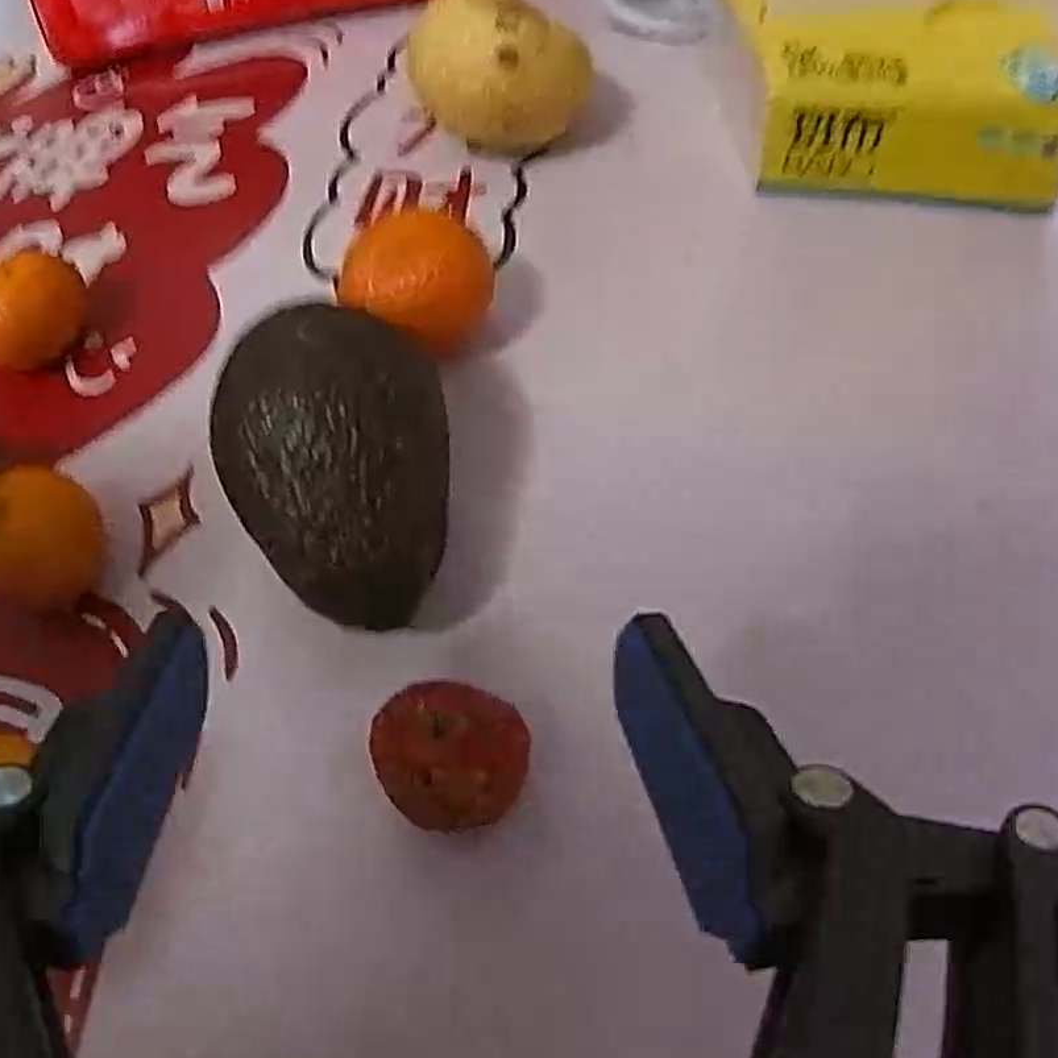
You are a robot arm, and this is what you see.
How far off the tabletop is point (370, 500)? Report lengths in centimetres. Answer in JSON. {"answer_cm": 4.0}
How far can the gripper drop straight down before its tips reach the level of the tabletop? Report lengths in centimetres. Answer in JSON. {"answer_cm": 5.4}
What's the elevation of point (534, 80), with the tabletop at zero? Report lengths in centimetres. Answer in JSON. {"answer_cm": 4.0}
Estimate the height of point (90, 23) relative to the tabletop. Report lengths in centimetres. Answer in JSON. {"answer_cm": 3.3}
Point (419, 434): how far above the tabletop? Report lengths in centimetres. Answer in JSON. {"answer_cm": 4.1}
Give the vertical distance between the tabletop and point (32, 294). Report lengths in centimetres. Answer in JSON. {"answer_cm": 3.0}
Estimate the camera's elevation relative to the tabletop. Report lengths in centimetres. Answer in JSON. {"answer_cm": 17.8}
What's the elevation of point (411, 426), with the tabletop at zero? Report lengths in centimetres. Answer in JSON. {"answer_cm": 4.3}
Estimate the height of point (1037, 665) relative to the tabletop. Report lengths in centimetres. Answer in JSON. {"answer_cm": 0.0}
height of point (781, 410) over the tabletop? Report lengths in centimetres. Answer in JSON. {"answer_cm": 0.0}
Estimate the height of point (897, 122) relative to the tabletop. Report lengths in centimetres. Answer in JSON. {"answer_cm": 3.8}
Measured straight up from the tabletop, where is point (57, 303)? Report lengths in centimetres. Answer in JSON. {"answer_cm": 2.4}
